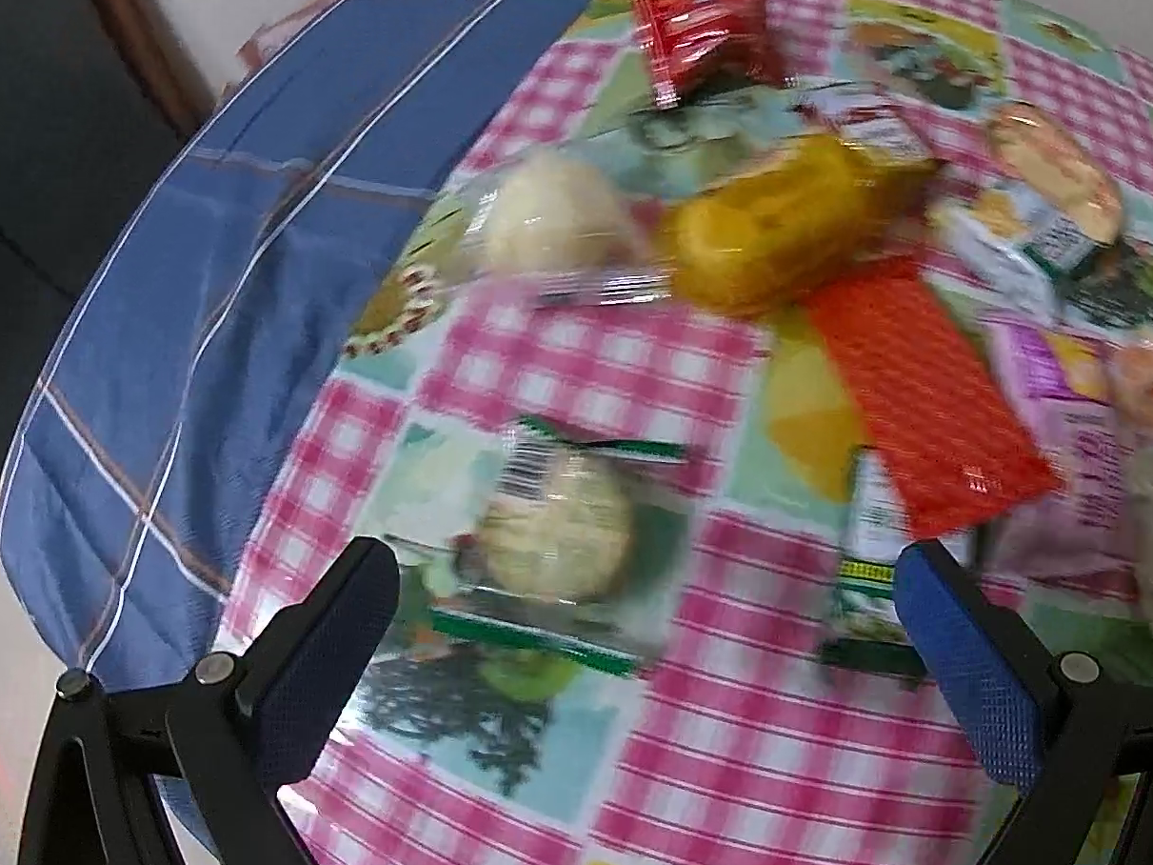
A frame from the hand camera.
In a mirror-image copy of this photo, is the red packet at (x=956, y=450) to the right or left of the round pastry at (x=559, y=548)?
left
With image x growing to the right, if the target is the red packet at (x=956, y=450) and the gripper is at the round pastry, is the error (target x minus gripper x) negative or positive?
positive
